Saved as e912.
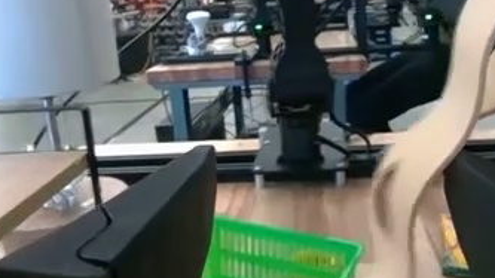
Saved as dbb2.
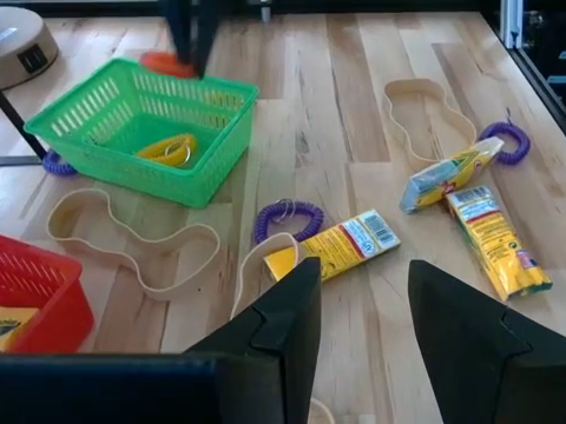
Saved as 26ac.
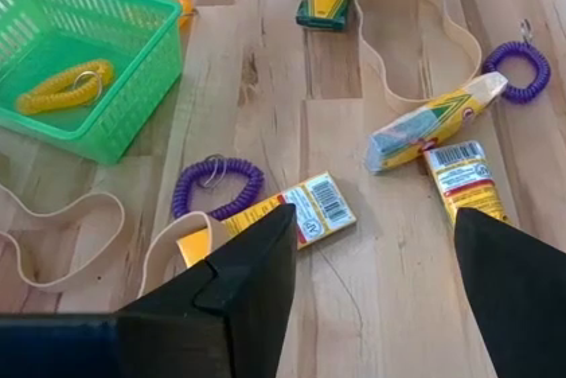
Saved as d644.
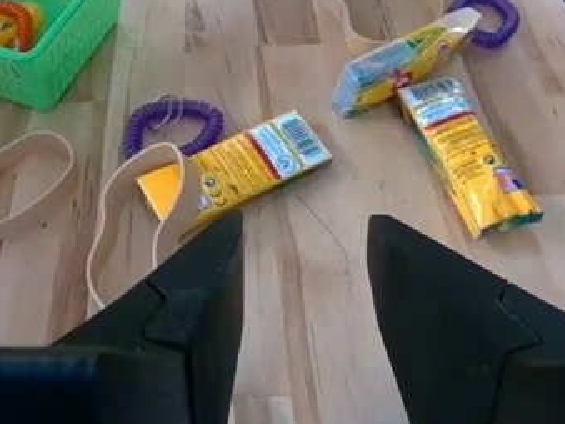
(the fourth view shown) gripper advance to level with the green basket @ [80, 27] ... 210 millimeters
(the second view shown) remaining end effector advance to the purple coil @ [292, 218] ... 194 millimeters
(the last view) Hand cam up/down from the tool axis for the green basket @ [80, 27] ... Up
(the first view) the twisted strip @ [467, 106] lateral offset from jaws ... 26 millimeters right
